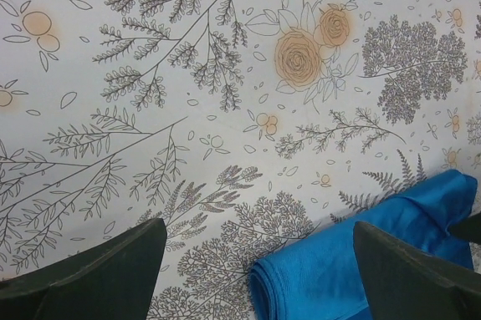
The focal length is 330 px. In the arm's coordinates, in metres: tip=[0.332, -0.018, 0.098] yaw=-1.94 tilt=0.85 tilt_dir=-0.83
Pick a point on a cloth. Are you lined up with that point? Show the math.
Cloth: at (307, 292)
Going straight down, the gripper lands at: (206, 200)
Offset right in the picture ≈ 0.070 m
Offset up in the picture ≈ -0.073 m
Picture right, in the arm's axes = (cos(yaw), sin(yaw)) = (cos(-1.94), sin(-1.94)) = (-0.361, -0.933)
Picture up, in the arm's axes = (-sin(yaw), cos(yaw)) = (0.933, -0.361)
Move = offset right × picture right + offset up × picture up = 0.070 × (-0.361, -0.933) + (-0.073) × (0.933, -0.361) = (-0.093, -0.039) m
Target = tip + move = (0.332, -0.018) + (-0.093, -0.039) = (0.239, -0.057) m
Length of the move = √((-0.093)² + (-0.039)²) = 0.101 m
Lined up (within 0.02 m)? 0.101 ≥ 0.02, so no
